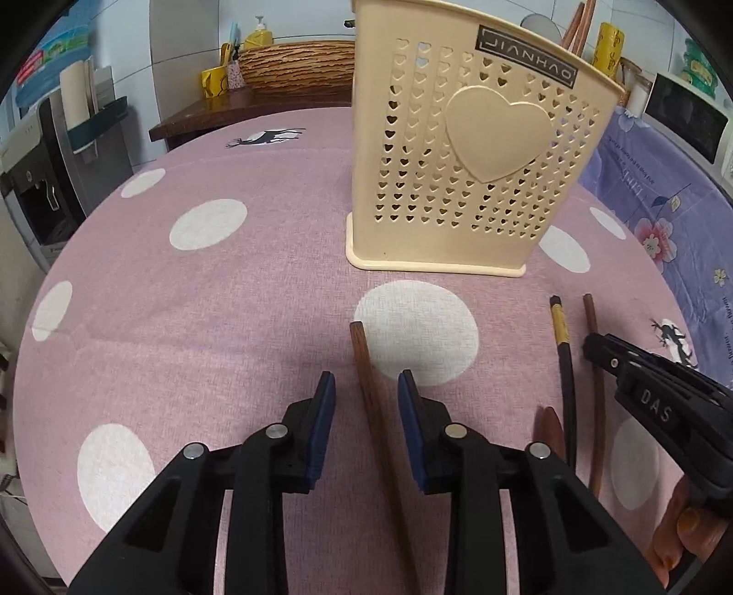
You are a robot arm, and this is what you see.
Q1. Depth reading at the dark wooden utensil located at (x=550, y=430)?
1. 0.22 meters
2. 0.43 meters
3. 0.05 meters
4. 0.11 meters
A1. 4. 0.11 meters

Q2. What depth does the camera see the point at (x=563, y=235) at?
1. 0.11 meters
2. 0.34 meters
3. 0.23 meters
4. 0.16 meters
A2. 3. 0.23 meters

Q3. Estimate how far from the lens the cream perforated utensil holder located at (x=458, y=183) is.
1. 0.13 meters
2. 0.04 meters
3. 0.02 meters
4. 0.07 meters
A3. 1. 0.13 meters

